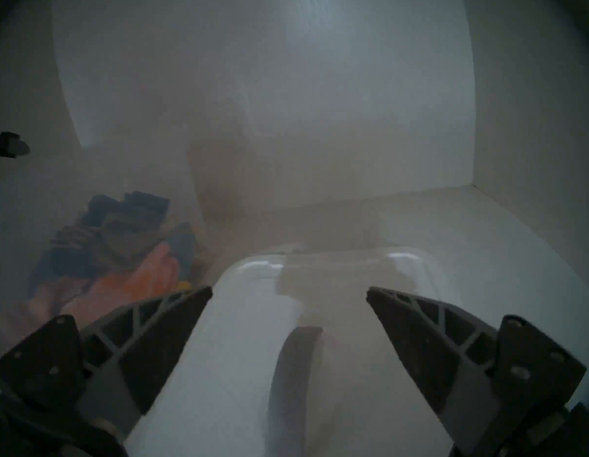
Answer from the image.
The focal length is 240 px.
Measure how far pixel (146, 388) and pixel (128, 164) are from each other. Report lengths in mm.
679 mm.
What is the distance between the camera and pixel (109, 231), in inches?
11.5 in.
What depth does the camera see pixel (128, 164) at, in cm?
57.5 cm.
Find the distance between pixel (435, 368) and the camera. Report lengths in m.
0.066 m.
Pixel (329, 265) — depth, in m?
0.327 m.
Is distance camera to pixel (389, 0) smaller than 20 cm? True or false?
False.
